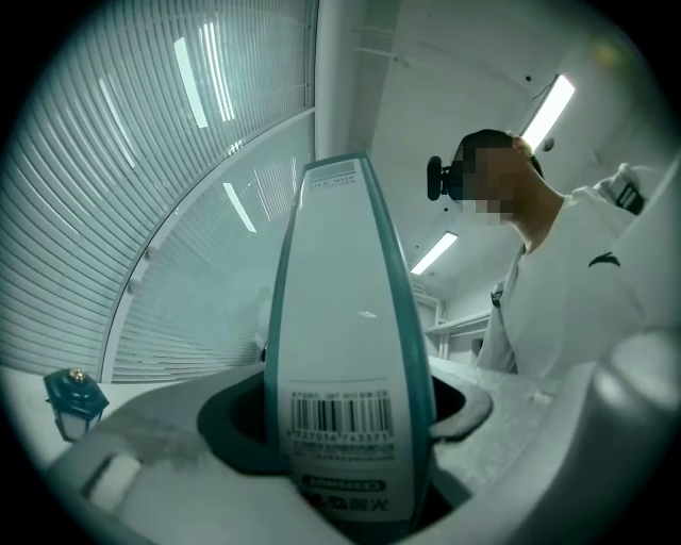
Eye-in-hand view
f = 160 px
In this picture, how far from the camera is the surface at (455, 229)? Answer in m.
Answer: 2.11 m
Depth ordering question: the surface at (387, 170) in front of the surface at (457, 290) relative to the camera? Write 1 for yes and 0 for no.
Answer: 1
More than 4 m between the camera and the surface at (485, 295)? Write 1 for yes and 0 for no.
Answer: 0
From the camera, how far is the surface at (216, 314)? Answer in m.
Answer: 0.59 m
